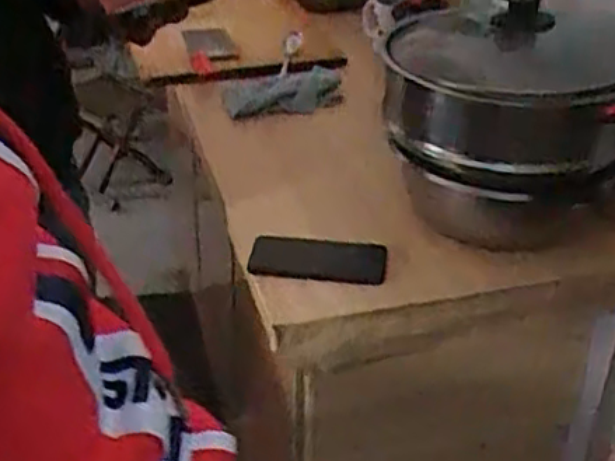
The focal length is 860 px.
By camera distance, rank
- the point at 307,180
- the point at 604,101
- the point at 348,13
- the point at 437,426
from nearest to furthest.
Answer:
the point at 604,101 < the point at 437,426 < the point at 307,180 < the point at 348,13

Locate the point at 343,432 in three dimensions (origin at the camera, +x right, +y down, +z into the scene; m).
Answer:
(0.044, 0.243, 1.043)

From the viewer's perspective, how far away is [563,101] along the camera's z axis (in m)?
0.861

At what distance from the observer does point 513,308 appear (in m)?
1.013

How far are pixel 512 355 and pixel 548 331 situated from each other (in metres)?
0.052

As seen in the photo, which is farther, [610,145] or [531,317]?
[531,317]

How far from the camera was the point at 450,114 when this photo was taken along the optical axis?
89.8 centimetres

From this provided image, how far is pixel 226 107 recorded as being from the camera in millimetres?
1348

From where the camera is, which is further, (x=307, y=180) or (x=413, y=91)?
(x=307, y=180)

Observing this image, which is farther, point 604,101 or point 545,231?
point 545,231

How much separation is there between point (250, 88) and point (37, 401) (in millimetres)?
1158

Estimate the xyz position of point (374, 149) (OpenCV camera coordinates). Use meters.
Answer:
(0.095, -0.115, 1.225)

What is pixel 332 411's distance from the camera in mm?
1008

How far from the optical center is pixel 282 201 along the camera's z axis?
121.4cm

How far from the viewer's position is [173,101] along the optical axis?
4.441ft

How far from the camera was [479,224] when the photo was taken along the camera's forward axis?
3.279 ft

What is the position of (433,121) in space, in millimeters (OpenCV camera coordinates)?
(133, -115, 913)

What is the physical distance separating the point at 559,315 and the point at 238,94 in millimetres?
622

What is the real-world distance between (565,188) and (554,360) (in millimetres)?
264

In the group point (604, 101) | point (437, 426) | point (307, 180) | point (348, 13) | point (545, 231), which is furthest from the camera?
point (348, 13)

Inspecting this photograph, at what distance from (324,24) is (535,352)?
2.462 ft

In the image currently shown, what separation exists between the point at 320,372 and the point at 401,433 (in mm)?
174

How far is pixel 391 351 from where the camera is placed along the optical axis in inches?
38.64
